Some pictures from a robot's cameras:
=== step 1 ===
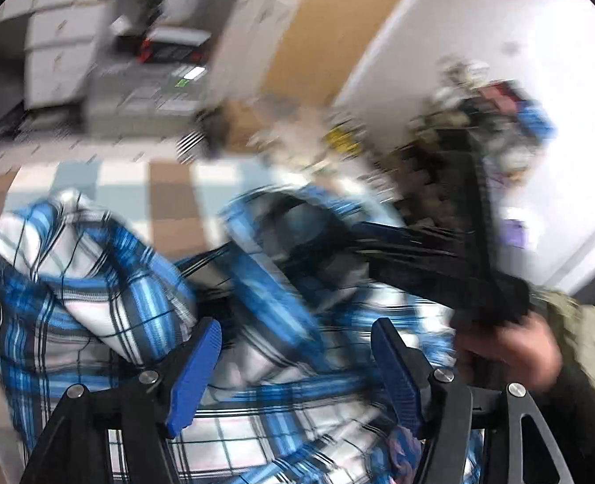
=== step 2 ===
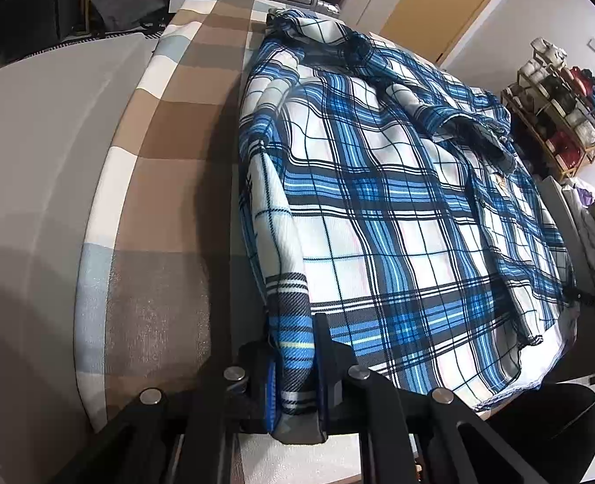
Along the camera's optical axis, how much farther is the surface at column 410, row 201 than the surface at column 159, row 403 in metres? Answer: 0.120 meters
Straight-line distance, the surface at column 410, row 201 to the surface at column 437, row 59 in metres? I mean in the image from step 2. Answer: 2.185 meters
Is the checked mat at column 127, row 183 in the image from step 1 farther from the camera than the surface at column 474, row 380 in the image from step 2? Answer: yes
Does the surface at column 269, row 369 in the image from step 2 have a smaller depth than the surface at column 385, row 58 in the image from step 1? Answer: yes
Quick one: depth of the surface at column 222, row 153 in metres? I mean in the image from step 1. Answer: 1.043 meters
